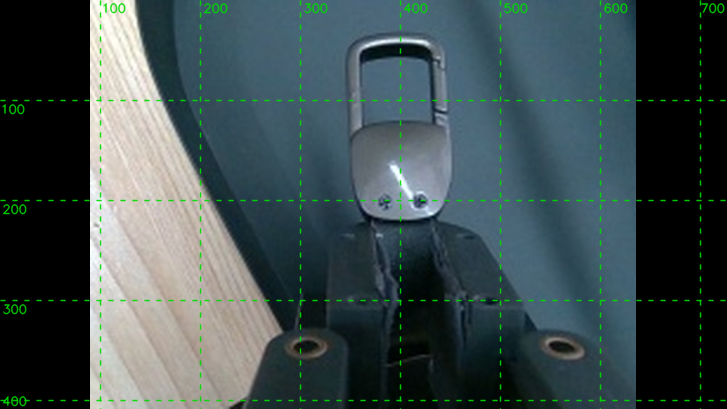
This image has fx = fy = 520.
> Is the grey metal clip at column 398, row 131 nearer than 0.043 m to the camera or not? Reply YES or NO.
NO
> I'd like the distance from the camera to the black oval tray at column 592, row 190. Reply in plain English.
It's about 0.168 m away.
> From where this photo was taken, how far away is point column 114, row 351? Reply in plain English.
It's 0.158 m away.
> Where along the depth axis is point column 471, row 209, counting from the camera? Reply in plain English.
0.166 m from the camera.
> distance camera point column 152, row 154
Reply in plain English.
Its depth is about 0.161 m.
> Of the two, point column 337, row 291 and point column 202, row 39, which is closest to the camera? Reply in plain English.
Point column 337, row 291, I think.
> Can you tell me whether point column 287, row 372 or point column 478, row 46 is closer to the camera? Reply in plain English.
Point column 287, row 372 is the nearer one.
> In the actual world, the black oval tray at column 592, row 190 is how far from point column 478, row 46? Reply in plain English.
That's roughly 0.059 m.
